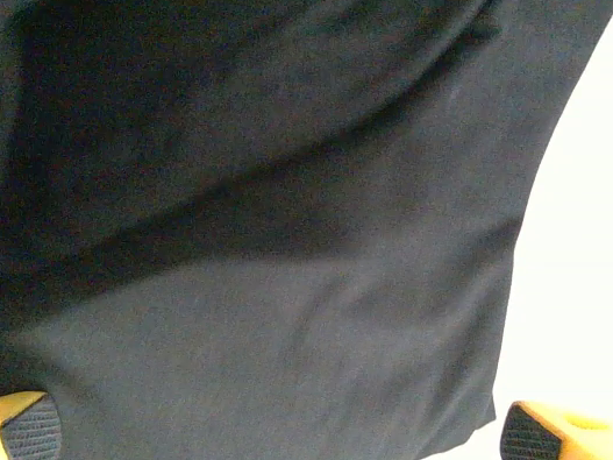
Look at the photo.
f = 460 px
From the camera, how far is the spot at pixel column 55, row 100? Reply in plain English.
Its depth is about 9.2cm.
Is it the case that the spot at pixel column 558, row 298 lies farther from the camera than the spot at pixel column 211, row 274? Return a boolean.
True
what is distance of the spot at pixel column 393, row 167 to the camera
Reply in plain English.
It's about 13.8cm away.
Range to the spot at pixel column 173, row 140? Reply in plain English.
Somewhere near 10.4cm.
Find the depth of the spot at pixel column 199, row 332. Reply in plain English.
The camera is 11.3cm from the spot at pixel column 199, row 332.
